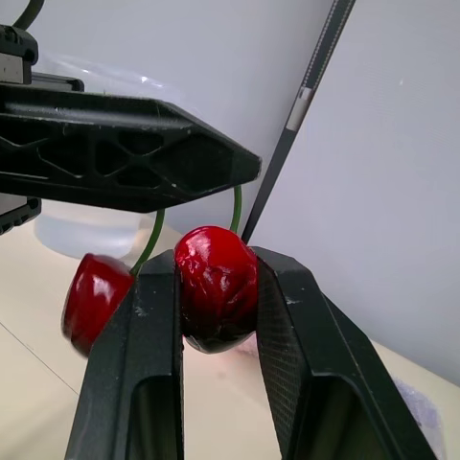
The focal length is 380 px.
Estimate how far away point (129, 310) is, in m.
0.07
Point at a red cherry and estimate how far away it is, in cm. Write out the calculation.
Pixel: (215, 263)
Edge pixels: (212, 226), (225, 349)
Span in pixels = sqrt((225 - 212)^2 + (349 - 226)^2) = 124 px
Physical span ≈ 2.9 cm
Depth = focal length * physical span / span in pixels = 380 * 2.9 / 124 = 8.9 cm
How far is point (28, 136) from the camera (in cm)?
9.3
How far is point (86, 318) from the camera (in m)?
0.11
